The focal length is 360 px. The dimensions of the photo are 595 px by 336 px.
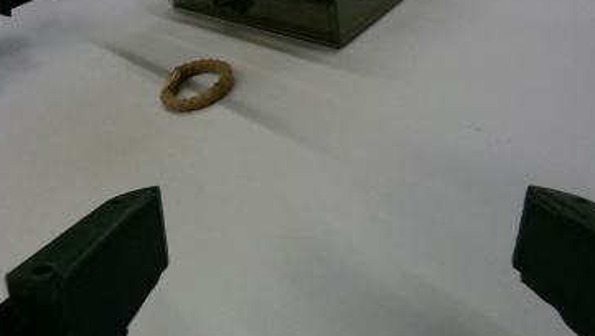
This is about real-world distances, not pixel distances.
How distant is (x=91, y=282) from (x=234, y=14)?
307mm

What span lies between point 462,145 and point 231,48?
0.205m

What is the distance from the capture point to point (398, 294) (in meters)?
0.132

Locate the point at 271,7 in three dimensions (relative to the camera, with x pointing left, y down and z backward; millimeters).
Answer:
(21, -127, -285)

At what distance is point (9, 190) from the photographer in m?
0.226

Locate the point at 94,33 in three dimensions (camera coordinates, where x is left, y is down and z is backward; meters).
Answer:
(0.218, -0.145, -0.390)

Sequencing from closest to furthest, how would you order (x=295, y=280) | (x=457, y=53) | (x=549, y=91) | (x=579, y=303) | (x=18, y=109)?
(x=579, y=303) → (x=295, y=280) → (x=549, y=91) → (x=457, y=53) → (x=18, y=109)

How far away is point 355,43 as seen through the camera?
0.266 m

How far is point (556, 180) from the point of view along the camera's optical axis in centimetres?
15.2

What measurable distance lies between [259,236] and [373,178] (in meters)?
0.061

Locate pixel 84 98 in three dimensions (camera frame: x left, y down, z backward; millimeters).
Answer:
(171, -56, -291)

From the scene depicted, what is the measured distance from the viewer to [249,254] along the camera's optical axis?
0.158m

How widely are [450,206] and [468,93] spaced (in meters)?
0.083

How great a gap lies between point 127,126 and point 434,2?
253mm

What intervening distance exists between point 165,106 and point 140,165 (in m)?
0.060

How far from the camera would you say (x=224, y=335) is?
0.442 ft

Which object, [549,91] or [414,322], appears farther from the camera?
[549,91]

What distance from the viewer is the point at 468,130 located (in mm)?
182

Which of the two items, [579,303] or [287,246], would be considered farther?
[287,246]

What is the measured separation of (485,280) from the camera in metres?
0.129

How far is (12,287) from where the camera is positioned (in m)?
0.056

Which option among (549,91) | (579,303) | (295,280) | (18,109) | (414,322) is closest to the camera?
(579,303)

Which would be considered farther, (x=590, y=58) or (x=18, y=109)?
(x=18, y=109)
